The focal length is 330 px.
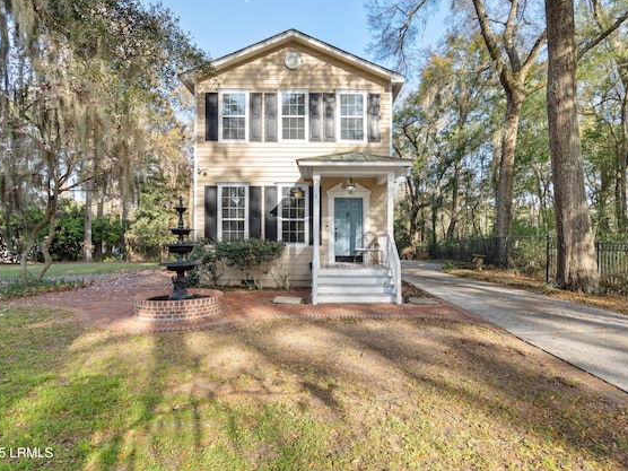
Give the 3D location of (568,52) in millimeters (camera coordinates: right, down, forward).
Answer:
(6317, -4531, 7774)

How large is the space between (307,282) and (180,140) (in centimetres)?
695

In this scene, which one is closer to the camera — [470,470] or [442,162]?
[470,470]

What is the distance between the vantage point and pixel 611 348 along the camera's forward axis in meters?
4.21

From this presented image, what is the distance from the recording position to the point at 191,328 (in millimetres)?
5465

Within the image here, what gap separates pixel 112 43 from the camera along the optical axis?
243 inches

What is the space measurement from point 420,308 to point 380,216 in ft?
11.4

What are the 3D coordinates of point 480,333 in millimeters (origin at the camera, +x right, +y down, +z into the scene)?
(2632, 1546, 5023)

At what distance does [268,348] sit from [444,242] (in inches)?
784

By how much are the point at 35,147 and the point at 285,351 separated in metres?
7.51

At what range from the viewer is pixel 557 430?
100 inches

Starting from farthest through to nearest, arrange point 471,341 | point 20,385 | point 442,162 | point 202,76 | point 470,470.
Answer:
point 442,162 → point 202,76 → point 471,341 → point 20,385 → point 470,470

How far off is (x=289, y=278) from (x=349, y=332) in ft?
14.6

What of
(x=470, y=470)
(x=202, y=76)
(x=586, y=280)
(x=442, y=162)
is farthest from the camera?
(x=442, y=162)

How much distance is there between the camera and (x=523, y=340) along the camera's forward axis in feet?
15.3

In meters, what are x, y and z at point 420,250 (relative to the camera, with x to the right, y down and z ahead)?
(8.64, 1.18, 25.85)

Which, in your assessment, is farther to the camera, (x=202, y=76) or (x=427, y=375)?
(x=202, y=76)

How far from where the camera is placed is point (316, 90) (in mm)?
9512

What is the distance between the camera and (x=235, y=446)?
2448mm

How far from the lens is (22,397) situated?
3208 millimetres

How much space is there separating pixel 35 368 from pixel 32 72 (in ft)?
18.6

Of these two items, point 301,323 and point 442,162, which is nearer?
point 301,323

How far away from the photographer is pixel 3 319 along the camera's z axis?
19.8 ft
